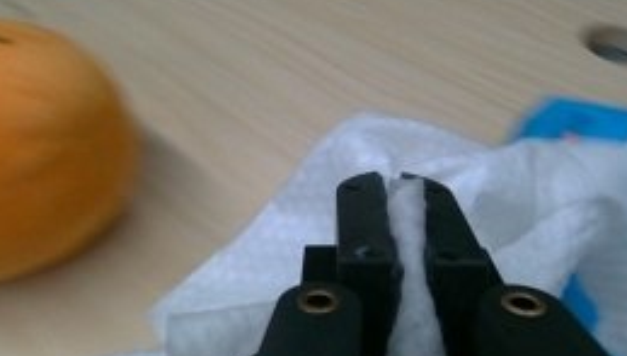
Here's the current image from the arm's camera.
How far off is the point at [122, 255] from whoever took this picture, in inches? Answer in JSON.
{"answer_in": 10.5}

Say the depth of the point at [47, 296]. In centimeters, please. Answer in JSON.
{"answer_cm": 25.3}

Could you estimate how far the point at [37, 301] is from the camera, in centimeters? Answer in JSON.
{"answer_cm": 25.1}

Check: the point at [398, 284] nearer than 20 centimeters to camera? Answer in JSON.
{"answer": true}

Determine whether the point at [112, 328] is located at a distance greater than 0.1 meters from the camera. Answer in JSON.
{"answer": true}

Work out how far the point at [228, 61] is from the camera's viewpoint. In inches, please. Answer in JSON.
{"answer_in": 14.9}

